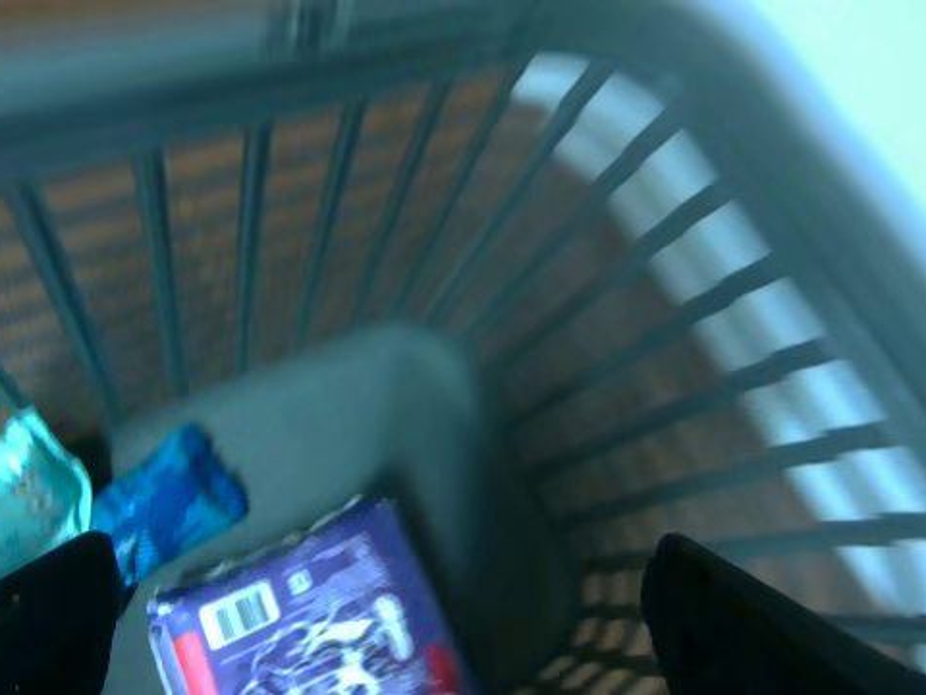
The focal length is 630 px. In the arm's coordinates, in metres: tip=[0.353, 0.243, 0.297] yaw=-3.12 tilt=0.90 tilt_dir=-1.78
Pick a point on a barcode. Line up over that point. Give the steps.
Barcode: pixel (244, 611)
Spot straight below the gripper: (241, 604)
Offset right in the image ≈ 0.001 m
Offset up in the image ≈ -0.003 m
Image right, in the arm's axes = (cos(yaw), sin(yaw)) = (cos(-3.12), sin(-3.12)) = (-1.000, -0.022)
Image up, in the arm's axes = (-sin(yaw), cos(yaw)) = (0.022, -1.000)
Move = offset right × image right + offset up × image up = 0.001 × (-1.000, -0.022) + (-0.003) × (0.022, -1.000) = (-0.001, 0.003) m
Target = tip + move = (0.353, 0.243) + (-0.001, 0.003) = (0.352, 0.246) m
Distance to move = √((-0.001)² + 0.003²) = 0.003 m
Already lined up (within 0.02 m)? 0.003 < 0.02, so yes
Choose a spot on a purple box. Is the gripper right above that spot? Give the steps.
Purple box: pixel (317, 620)
Spot straight below the gripper: (241, 604)
Offset right in the image ≈ 0.035 m
Offset up in the image ≈ -0.007 m
Image right, in the arm's axes = (cos(yaw), sin(yaw)) = (cos(-3.12), sin(-3.12)) = (-1.000, -0.022)
Image up, in the arm's axes = (-sin(yaw), cos(yaw)) = (0.022, -1.000)
Move = offset right × image right + offset up × image up = 0.035 × (-1.000, -0.022) + (-0.007) × (0.022, -1.000) = (-0.035, 0.006) m
Target = tip + move = (0.353, 0.243) + (-0.035, 0.006) = (0.318, 0.249) m
Distance to move = √((-0.035)² + 0.006²) = 0.036 m
Lined up (within 0.02 m)? 0.036 ≥ 0.02, so no
